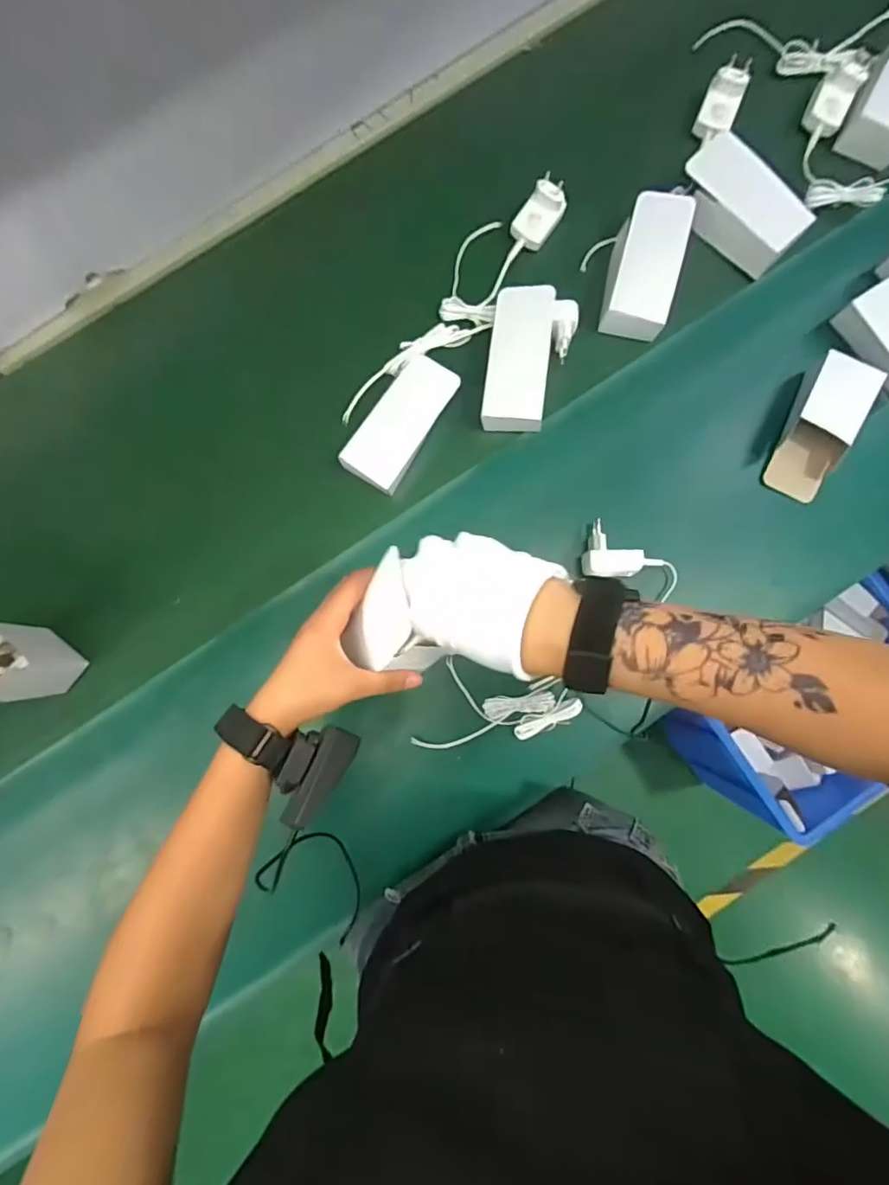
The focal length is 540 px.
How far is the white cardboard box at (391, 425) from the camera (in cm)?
59.3
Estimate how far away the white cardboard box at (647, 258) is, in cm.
60.5
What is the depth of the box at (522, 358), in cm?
59.4
